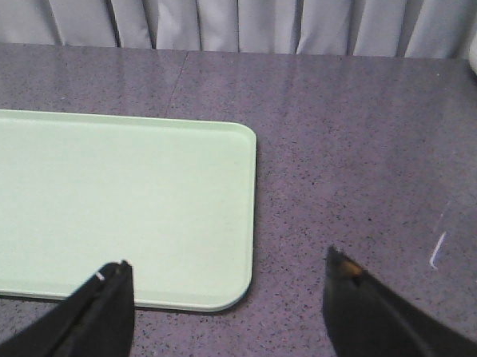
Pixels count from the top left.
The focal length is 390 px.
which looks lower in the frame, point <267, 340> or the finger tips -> Point <267, 340>.
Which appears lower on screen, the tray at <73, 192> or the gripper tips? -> The gripper tips.
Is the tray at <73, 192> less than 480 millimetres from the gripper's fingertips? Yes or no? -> Yes.
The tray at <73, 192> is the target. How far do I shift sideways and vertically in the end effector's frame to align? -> Left: 154 millimetres / down: 83 millimetres.
